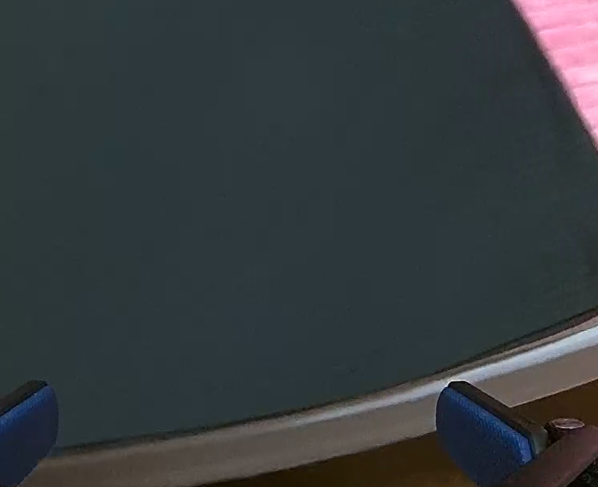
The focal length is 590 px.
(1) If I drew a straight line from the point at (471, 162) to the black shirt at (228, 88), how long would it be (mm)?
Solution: About 175 millimetres.
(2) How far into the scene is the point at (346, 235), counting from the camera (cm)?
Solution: About 37.7 centimetres.
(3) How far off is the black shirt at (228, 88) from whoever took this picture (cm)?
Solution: About 40.8 centimetres.
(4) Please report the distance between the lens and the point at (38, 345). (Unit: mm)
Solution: About 359 millimetres.
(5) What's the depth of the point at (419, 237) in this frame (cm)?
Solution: About 37.6 centimetres.
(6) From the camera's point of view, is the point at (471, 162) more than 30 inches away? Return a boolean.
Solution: False
